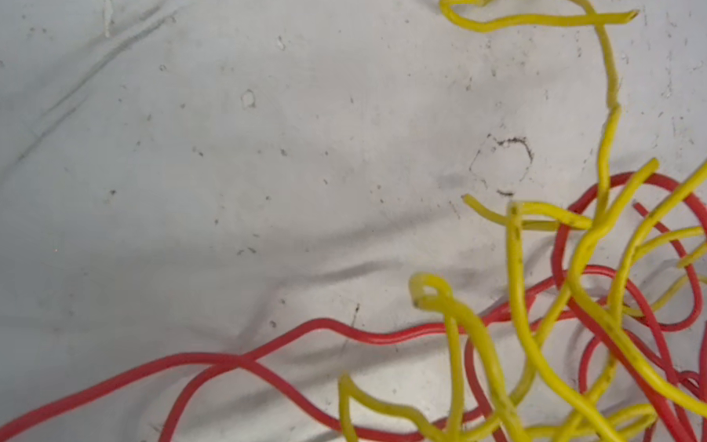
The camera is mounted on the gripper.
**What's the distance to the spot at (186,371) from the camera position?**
5.8 in.

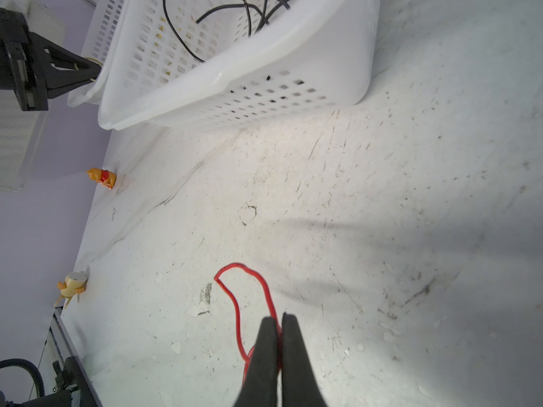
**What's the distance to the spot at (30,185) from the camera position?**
20.8 in.

